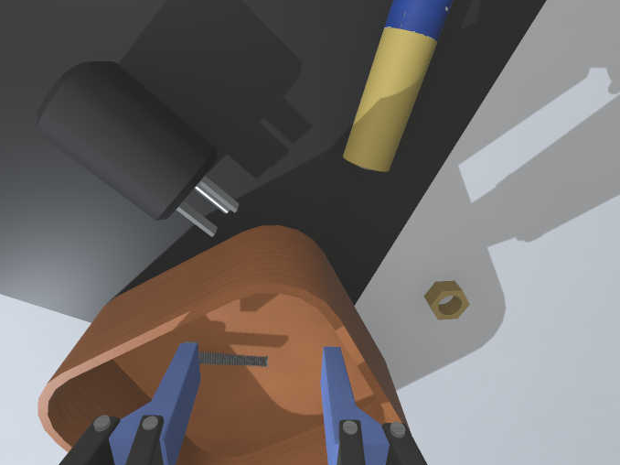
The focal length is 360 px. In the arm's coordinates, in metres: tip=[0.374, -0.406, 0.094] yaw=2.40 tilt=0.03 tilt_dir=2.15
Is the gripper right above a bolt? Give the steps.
Bolt: at (229, 359)
Spot straight below the gripper: (263, 327)
Error right in the image ≈ -0.017 m
Error up in the image ≈ -0.011 m
Image right, in the arm's axes = (cos(yaw), sin(yaw)) = (cos(2.40), sin(2.40)) = (-0.737, 0.675)
Image up, in the arm's axes = (-sin(yaw), cos(yaw)) = (-0.675, -0.737)
Move = error right × image right + error up × image up = -0.017 × (-0.737, 0.675) + (-0.011) × (-0.675, -0.737) = (0.020, -0.003) m
Goal = tip + move = (0.374, -0.406) + (0.020, -0.003) = (0.394, -0.409) m
Distance to move = √(0.020² + (-0.003)²) = 0.02022 m
Lined up (within 0.02 m)? 0.02022 ≥ 0.02, so no
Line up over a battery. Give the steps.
Battery: at (399, 69)
Spot straight below the gripper: (263, 327)
Error right in the image ≈ 0.045 m
Error up in the image ≈ 0.117 m
Image right, in the arm's axes = (cos(yaw), sin(yaw)) = (cos(2.40), sin(2.40)) = (-0.737, 0.675)
Image up, in the arm's axes = (-sin(yaw), cos(yaw)) = (-0.675, -0.737)
Move = error right × image right + error up × image up = 0.045 × (-0.737, 0.675) + 0.117 × (-0.675, -0.737) = (-0.112, -0.056) m
Goal = tip + move = (0.374, -0.406) + (-0.112, -0.056) = (0.262, -0.462) m
Distance to move = √((-0.112)² + (-0.056)²) = 0.125 m
Lined up before moving (within 0.02 m)? 0.125 ≥ 0.02, so no
